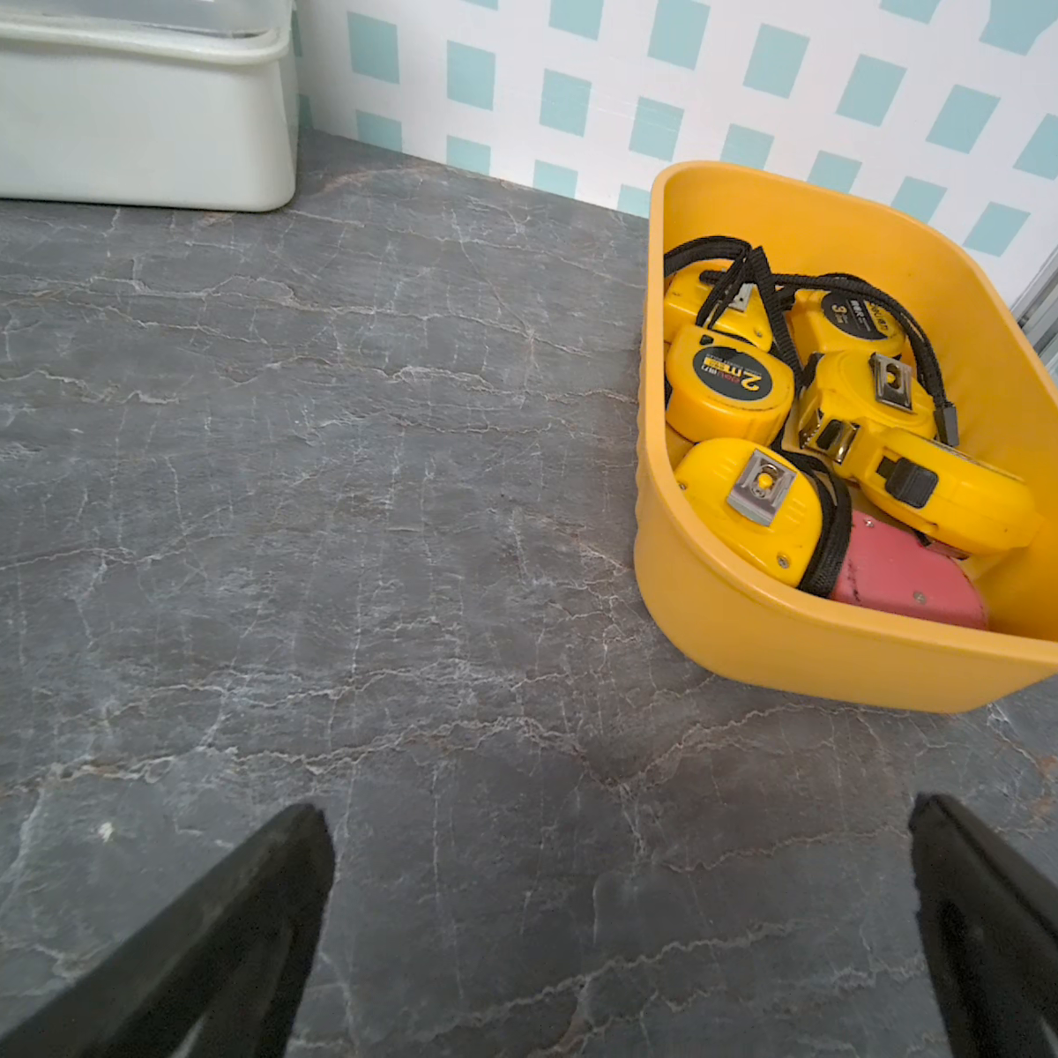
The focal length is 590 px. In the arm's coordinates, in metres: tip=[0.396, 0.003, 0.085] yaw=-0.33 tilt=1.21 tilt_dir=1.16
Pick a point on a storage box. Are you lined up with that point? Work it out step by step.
Storage box: at (742, 609)
Where the gripper would land, going straight down: (557, 941)
Error right in the image ≈ 0.039 m
Error up in the image ≈ 0.063 m
Image right, in the arm's axes = (cos(yaw), sin(yaw)) = (cos(-0.33), sin(-0.33)) = (0.946, -0.324)
Image up, in the arm's axes = (-sin(yaw), cos(yaw)) = (0.324, 0.946)
Move = error right × image right + error up × image up = 0.039 × (0.946, -0.324) + 0.063 × (0.324, 0.946) = (0.057, 0.047) m
Goal = tip + move = (0.396, 0.003) + (0.057, 0.047) = (0.453, 0.050) m
Length of the move = √(0.057² + 0.047²) = 0.074 m
Lined up (within 0.02 m)? 0.074 ≥ 0.02, so no
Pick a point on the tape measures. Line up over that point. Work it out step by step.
Tape measures: at (733, 384)
Where the gripper would land, going straight down: (557, 941)
Error right in the image ≈ 0.058 m
Error up in the image ≈ 0.184 m
Image right, in the arm's axes = (cos(yaw), sin(yaw)) = (cos(-0.33), sin(-0.33)) = (0.946, -0.324)
Image up, in the arm's axes = (-sin(yaw), cos(yaw)) = (0.324, 0.946)
Move = error right × image right + error up × image up = 0.058 × (0.946, -0.324) + 0.184 × (0.324, 0.946) = (0.114, 0.155) m
Goal = tip + move = (0.396, 0.003) + (0.114, 0.155) = (0.510, 0.158) m
Length of the move = √(0.114² + 0.155²) = 0.192 m
Lined up before the move (within 0.02 m)? 0.192 ≥ 0.02, so no
